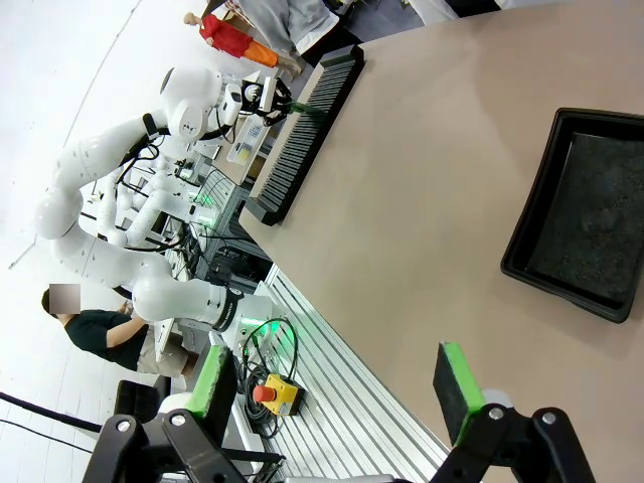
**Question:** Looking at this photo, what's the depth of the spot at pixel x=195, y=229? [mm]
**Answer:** approx. 2008 millimeters

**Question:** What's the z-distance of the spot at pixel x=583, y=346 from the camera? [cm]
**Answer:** approx. 24.5 centimeters

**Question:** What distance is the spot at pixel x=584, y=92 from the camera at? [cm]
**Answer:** approx. 30.7 centimeters

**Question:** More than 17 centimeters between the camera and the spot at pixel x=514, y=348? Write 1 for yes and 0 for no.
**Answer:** 1

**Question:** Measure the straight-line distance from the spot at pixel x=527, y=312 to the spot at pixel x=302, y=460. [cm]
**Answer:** approx. 61.2 centimeters

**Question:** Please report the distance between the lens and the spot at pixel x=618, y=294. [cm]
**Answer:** approx. 22.5 centimeters

